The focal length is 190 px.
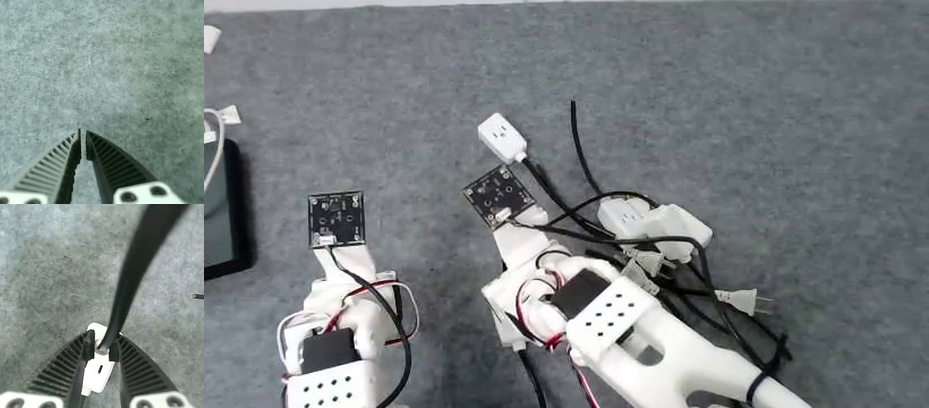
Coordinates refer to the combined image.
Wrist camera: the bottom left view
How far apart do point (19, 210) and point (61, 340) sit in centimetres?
12.8

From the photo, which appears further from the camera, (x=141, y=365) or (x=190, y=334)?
(x=190, y=334)

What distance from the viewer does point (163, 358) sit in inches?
6.27

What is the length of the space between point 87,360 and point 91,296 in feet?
0.239

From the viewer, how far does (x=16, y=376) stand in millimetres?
174

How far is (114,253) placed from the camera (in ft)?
0.563

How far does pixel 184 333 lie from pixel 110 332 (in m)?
0.074

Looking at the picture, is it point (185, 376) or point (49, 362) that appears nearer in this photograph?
point (49, 362)

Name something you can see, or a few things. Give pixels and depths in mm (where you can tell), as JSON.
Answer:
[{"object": "black cord", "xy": [144, 255]}, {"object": "small white connector", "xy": [98, 372], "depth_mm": 153}]

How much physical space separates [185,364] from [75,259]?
0.133m

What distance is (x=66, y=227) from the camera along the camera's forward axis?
0.179 meters

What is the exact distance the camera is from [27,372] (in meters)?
0.173

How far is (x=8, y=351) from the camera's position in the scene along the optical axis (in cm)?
17.6

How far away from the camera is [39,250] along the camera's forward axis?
0.593ft

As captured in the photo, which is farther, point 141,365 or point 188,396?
point 188,396

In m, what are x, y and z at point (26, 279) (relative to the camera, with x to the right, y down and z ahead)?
(-0.068, -0.024, 0.180)

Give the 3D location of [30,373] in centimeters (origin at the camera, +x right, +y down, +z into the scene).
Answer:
(-6.2, 5.9, 17.3)

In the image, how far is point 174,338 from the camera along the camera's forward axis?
160 millimetres
